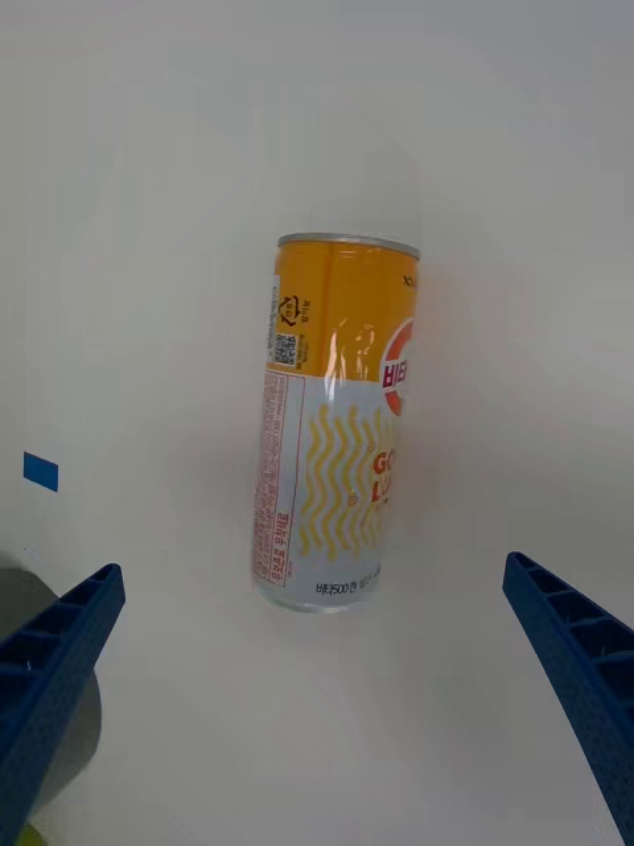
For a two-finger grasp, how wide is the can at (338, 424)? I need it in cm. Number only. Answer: 4.7
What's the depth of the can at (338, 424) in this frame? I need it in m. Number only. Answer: 0.175
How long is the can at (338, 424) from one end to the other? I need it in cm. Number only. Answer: 12.9
